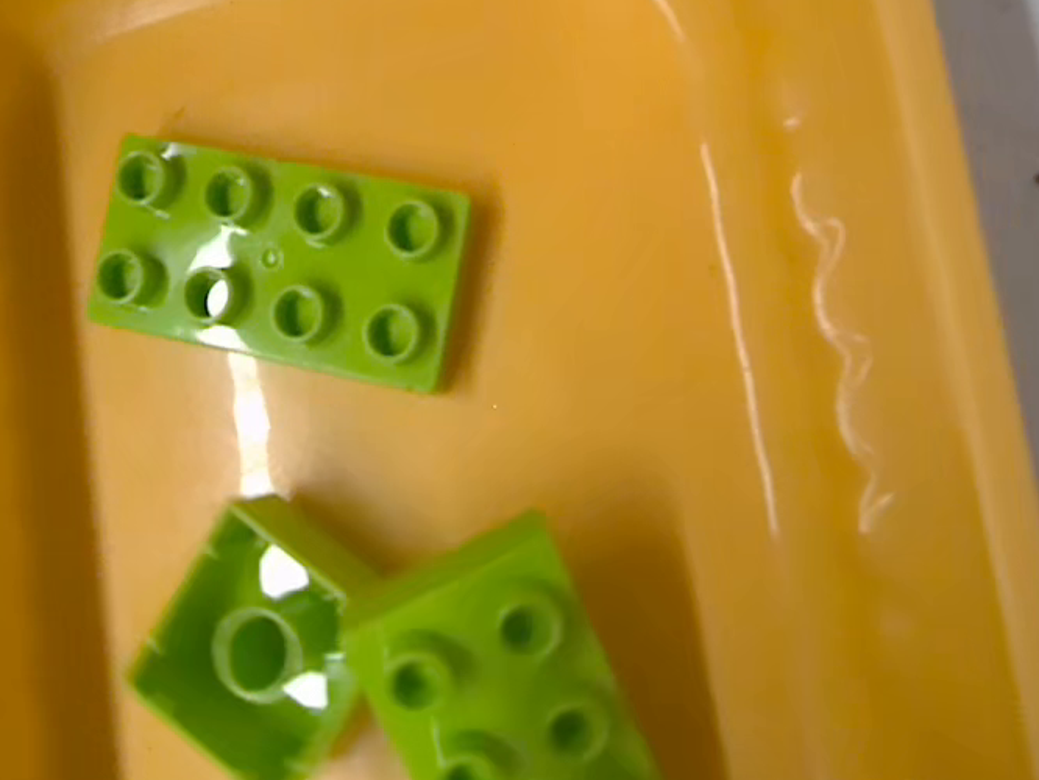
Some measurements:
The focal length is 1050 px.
(1) If the flat eight-stud green brick at column 280, row 264 stays put and the long green brick at column 524, row 758 is nudged so they touch, which way is the long green brick at column 524, row 758 nudged, right or left, as the camera sees it?
Solution: left
(2) If you convert top-origin pixel y to y-up coordinates using y' = height - y, which has the larger y', the upturned square green brick at column 251, row 654 or the flat eight-stud green brick at column 280, row 264?
Solution: the flat eight-stud green brick
(3) If this photo were flipped vertically, which side of the long green brick at column 524, row 758 would the flat eight-stud green brick at column 280, row 264 appear on, left or right?
Solution: left
